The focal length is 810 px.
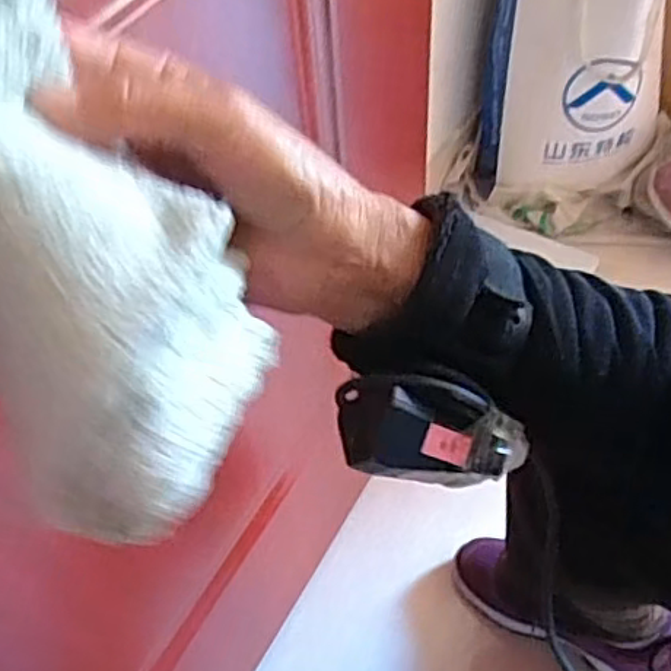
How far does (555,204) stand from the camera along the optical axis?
47.40 inches

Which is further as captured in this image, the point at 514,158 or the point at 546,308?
the point at 514,158

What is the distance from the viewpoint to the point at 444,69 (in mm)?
1266

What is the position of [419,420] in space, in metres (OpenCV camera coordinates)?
(0.033, 0.033, 0.308)

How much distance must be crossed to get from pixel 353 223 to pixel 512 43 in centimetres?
89.0

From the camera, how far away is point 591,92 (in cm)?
107.2

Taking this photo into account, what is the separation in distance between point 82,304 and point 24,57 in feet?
0.234

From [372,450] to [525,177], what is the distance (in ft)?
3.207

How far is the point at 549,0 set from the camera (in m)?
1.028

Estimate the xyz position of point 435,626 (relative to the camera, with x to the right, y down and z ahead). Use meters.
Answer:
(0.111, 0.321, 0.857)

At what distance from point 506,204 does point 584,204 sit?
116 millimetres

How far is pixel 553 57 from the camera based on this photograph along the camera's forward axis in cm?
108.3

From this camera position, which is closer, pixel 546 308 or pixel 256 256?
pixel 256 256

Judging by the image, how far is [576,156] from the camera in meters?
1.162

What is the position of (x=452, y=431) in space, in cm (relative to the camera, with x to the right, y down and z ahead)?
(4.7, 3.8, 31.7)

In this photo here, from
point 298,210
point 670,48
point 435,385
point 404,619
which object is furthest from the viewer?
point 670,48

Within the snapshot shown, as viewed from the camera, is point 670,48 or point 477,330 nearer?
point 477,330

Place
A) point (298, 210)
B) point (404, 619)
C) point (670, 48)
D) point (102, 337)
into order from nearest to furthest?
point (102, 337) → point (298, 210) → point (404, 619) → point (670, 48)

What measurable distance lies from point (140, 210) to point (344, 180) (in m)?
0.074

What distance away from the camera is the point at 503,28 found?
1.104 meters

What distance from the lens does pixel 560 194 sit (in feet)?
3.948

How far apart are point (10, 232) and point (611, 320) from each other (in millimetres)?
227

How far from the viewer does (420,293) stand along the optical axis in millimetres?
300
